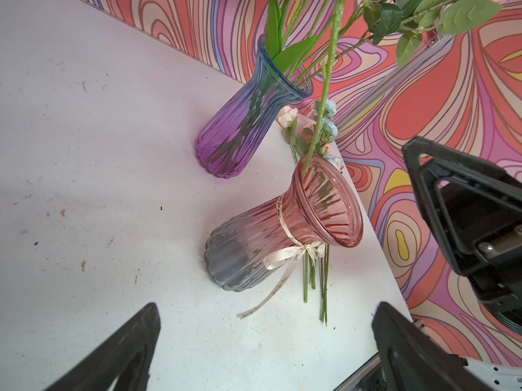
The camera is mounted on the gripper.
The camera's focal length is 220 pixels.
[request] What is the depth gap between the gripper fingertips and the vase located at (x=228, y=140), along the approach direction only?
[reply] 305 mm in the pointing direction.
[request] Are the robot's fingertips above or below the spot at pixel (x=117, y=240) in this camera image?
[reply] The robot's fingertips appear below the spot at pixel (x=117, y=240) in the camera image.
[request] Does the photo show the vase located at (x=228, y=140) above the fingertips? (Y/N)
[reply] Y.
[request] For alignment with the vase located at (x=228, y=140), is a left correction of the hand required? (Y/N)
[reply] Y
